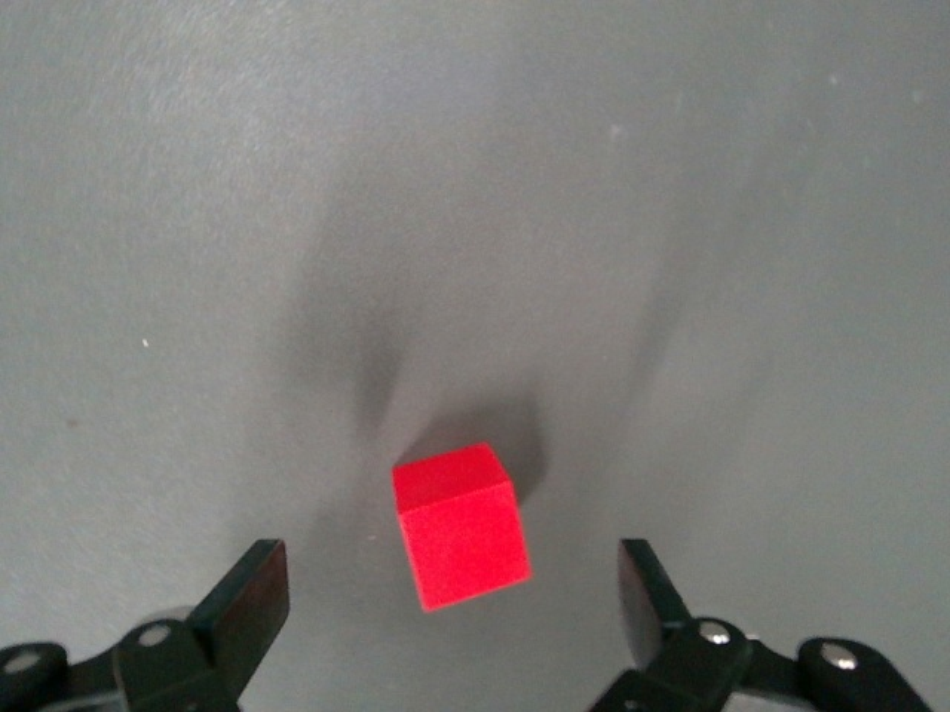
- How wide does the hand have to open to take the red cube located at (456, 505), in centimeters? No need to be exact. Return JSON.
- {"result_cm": 3}
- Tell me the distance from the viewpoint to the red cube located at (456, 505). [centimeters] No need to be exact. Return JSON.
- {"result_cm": 17}
